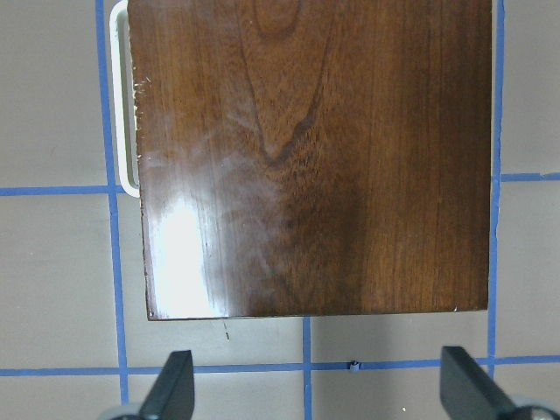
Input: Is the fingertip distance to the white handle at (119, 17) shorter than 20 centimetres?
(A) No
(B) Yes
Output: A
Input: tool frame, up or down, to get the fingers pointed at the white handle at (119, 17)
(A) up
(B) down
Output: A
